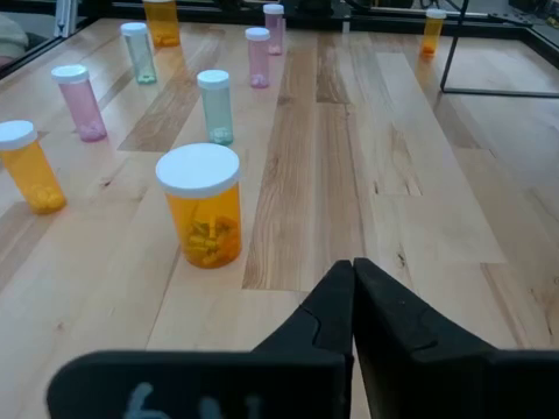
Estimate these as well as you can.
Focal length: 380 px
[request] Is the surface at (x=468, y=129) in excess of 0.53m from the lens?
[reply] nope
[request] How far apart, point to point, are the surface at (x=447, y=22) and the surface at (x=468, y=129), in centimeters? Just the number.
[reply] 36.4
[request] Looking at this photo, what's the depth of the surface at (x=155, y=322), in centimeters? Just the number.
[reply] 21.5
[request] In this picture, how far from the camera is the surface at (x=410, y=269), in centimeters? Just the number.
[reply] 23.9
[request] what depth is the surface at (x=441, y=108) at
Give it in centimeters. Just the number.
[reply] 41.8
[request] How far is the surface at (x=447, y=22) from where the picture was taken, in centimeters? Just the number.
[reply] 63.2
